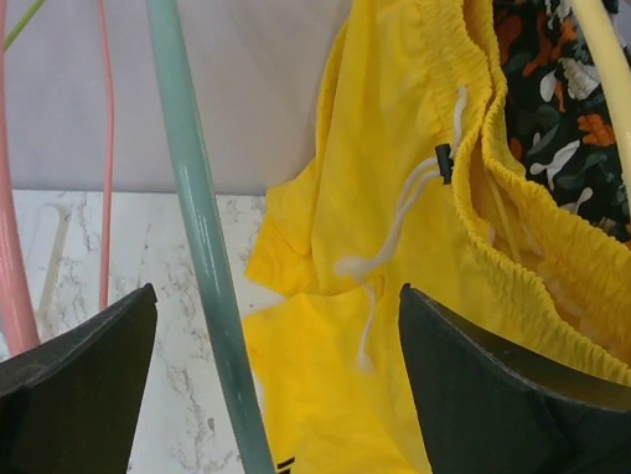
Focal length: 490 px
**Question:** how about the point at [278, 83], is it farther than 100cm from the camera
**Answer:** No

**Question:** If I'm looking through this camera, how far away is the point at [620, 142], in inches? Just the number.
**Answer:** 7.7

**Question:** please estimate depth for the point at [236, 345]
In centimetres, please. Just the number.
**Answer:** 15.8

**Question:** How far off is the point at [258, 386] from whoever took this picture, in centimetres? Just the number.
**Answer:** 57.4

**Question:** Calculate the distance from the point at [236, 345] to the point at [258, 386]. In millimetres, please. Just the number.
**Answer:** 442

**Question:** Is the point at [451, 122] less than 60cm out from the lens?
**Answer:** Yes

